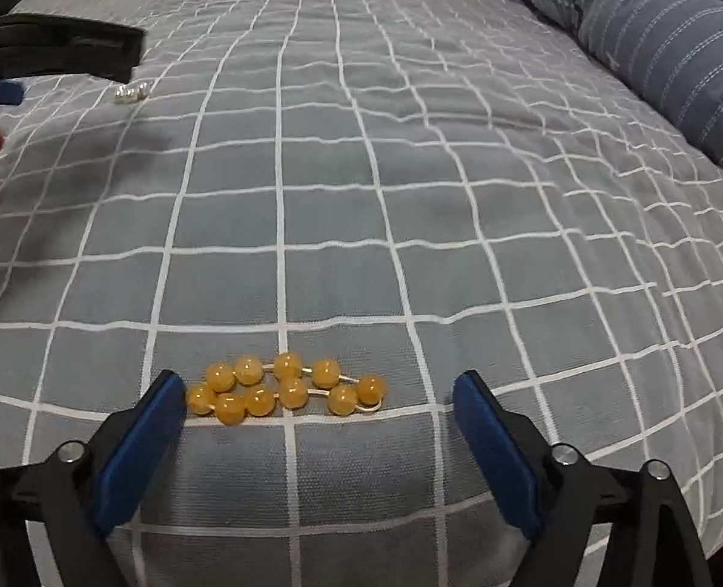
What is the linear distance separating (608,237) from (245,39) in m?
0.36

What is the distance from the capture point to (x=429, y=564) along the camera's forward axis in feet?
0.31

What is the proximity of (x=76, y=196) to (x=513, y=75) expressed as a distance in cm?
37.0

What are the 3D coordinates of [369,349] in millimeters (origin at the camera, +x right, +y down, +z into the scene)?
(3, 20, 134)

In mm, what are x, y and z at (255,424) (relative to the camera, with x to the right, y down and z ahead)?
(-33, 43, 111)

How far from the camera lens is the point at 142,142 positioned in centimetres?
18.1

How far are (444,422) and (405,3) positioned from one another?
1.993 feet

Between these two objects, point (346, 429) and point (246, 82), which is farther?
point (246, 82)

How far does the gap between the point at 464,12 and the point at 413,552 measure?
68.5 centimetres

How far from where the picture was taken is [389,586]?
89 millimetres

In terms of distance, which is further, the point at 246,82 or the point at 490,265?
the point at 246,82

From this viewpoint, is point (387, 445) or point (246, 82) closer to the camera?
point (387, 445)

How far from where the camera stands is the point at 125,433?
71 millimetres

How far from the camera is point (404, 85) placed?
0.809ft

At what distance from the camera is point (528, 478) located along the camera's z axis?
0.232 feet

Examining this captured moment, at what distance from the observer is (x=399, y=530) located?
99 millimetres

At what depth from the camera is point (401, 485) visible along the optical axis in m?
0.11
